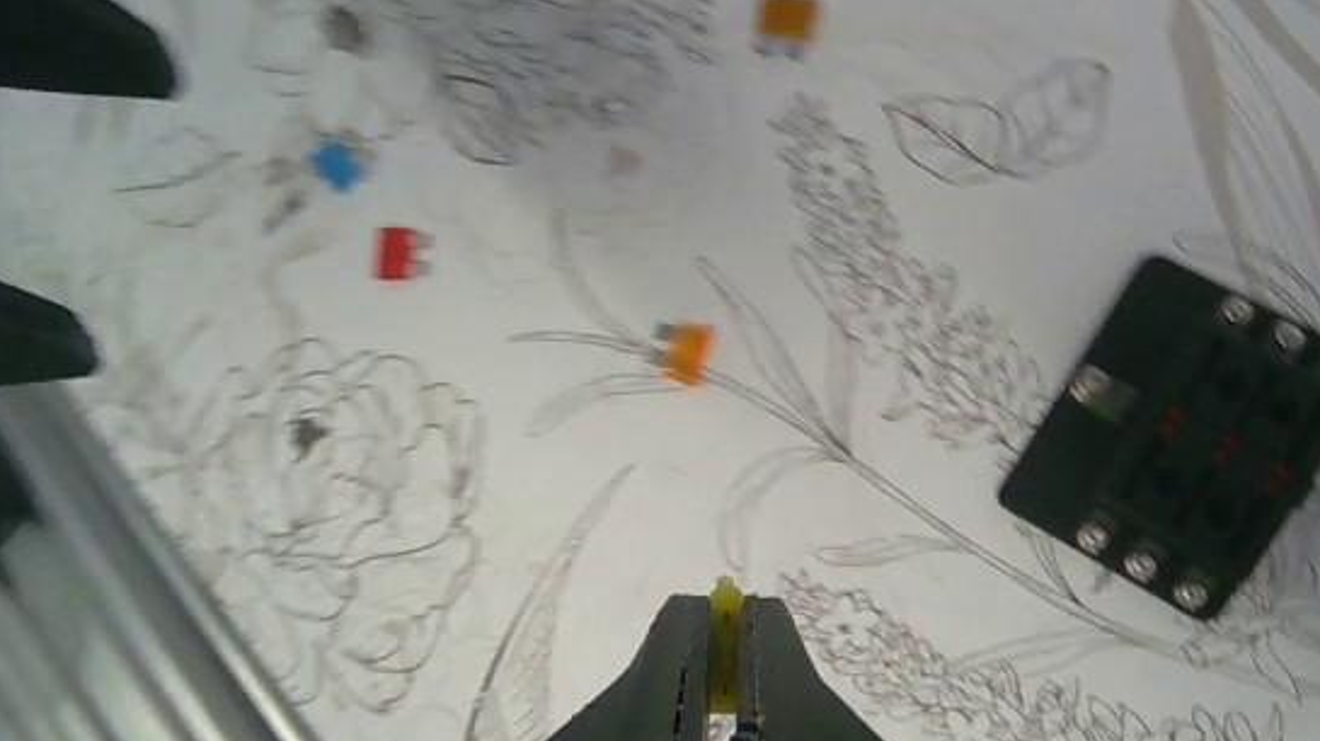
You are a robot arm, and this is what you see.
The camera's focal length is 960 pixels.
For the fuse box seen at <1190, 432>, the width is 0.07 meters.
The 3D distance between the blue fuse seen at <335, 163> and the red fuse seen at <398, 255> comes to 0.05 meters.
